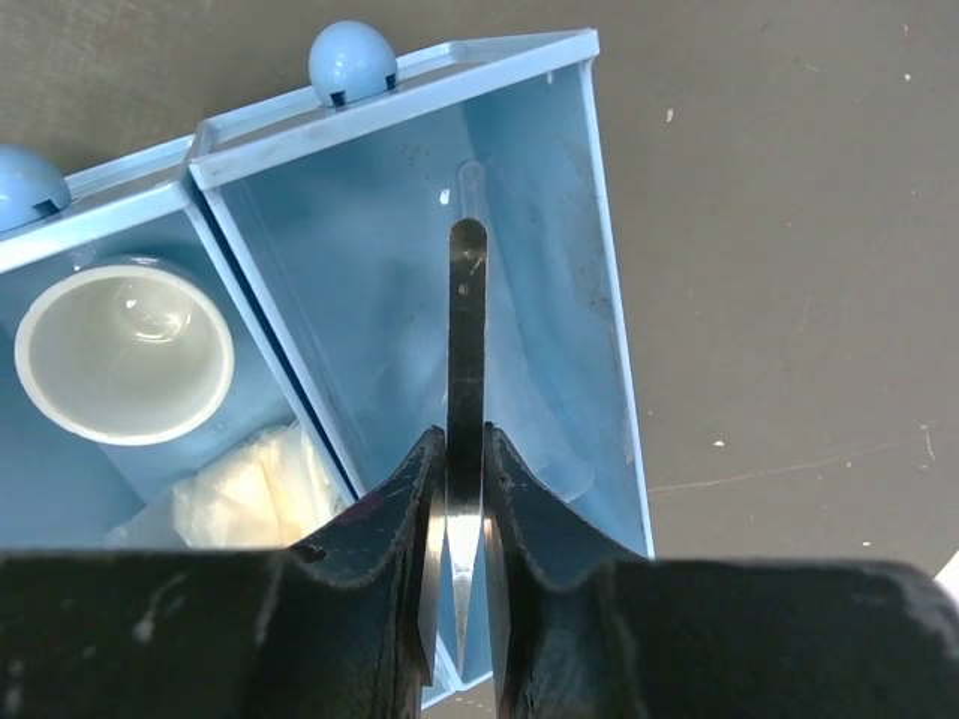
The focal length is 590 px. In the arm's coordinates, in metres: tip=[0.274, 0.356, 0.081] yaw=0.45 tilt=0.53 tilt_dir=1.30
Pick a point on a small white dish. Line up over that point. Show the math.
Small white dish: pixel (122, 351)
Where the gripper would land: (464, 444)
Gap right in the image ≈ -0.080 m
Gap up in the image ≈ 0.016 m
Image right, in the arm's axes = (cos(yaw), sin(yaw)) = (cos(0.45), sin(0.45)) = (0.900, 0.435)
Image up, in the arm's axes = (-sin(yaw), cos(yaw)) = (-0.435, 0.900)
Move = gap right * image right + gap up * image up = -0.080 * (0.900, 0.435) + 0.016 * (-0.435, 0.900) = (-0.079, -0.020) m
Target = tip + move = (0.274, 0.356) + (-0.079, -0.020) = (0.195, 0.336) m
Distance to move = sqrt((-0.079)^2 + (-0.020)^2) = 0.081 m
Already lined up (within 0.02 m)? 0.081 >= 0.02, so no
